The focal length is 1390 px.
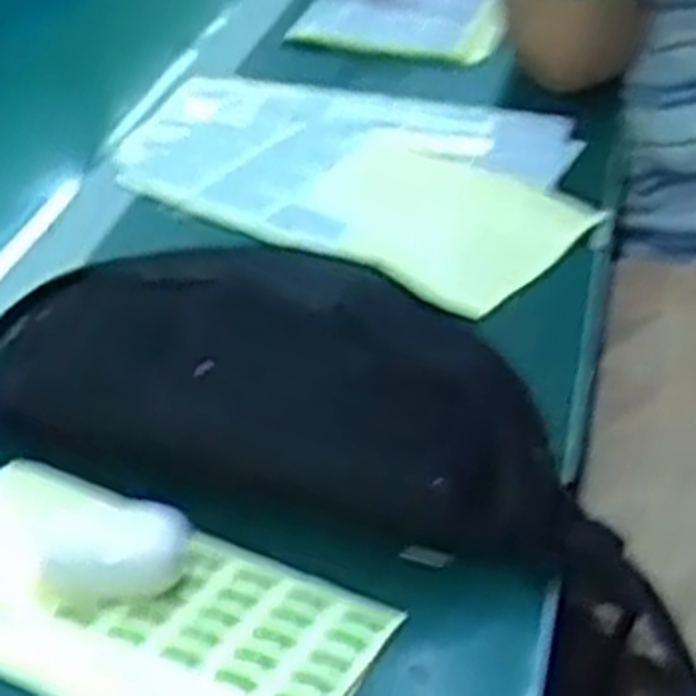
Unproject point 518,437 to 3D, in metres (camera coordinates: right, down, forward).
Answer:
(0.073, 0.038, 0.590)

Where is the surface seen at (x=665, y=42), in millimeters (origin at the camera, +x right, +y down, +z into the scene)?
(232, -223, 1031)

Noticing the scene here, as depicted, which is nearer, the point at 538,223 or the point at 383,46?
the point at 538,223

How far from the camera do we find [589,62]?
107.4 centimetres

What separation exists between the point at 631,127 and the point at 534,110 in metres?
0.09

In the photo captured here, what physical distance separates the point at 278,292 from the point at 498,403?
105 millimetres

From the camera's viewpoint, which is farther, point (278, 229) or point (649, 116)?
point (649, 116)

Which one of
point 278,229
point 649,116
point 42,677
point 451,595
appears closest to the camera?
point 42,677

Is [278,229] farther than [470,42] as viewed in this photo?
No

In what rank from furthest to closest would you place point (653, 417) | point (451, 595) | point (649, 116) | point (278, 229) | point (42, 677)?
point (649, 116), point (278, 229), point (653, 417), point (451, 595), point (42, 677)

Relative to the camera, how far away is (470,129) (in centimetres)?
101.3

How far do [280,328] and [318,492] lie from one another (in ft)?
0.25

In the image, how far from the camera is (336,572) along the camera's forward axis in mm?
607

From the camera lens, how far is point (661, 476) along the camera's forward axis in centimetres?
70.5

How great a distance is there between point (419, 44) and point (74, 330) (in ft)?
1.88

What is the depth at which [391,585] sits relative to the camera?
605 millimetres

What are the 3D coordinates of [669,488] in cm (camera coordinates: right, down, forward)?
(16.3, 7.1, 70.0)

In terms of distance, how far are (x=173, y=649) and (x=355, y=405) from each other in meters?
0.13

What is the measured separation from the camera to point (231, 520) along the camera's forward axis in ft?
2.02

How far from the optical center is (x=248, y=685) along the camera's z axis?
536 mm

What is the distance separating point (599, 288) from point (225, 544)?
325mm

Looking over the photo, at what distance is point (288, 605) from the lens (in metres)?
0.57

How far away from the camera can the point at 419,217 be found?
93.6 centimetres
